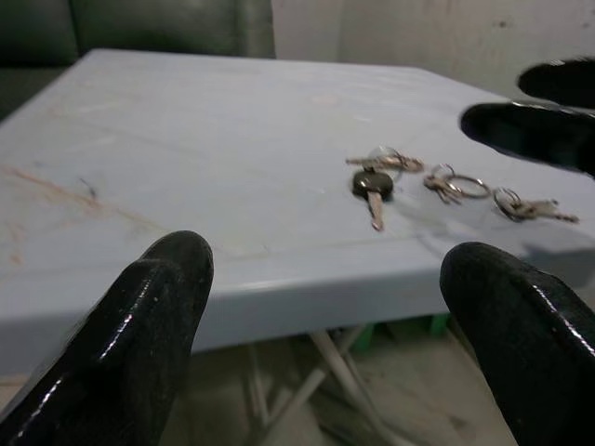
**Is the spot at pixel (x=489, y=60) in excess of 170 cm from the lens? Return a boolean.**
false

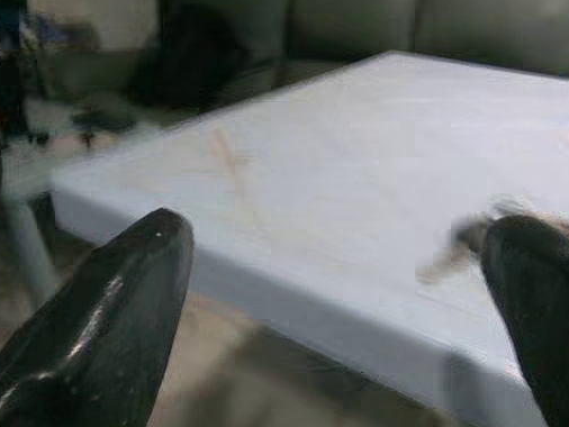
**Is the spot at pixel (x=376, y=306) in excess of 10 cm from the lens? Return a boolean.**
true

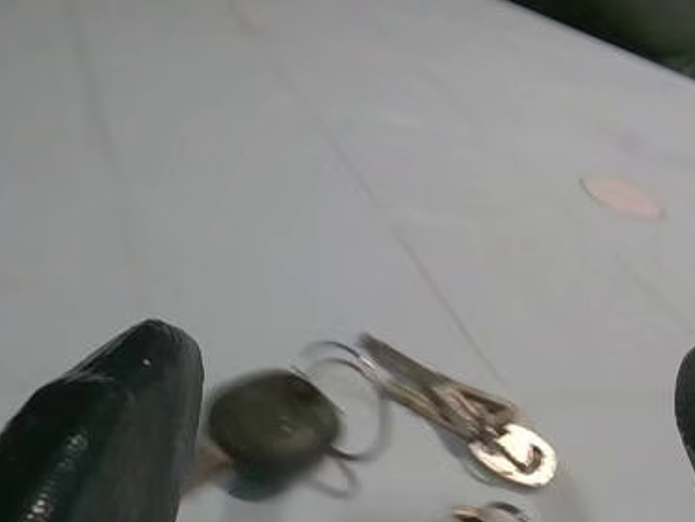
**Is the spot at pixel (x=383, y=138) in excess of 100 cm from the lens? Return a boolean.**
false

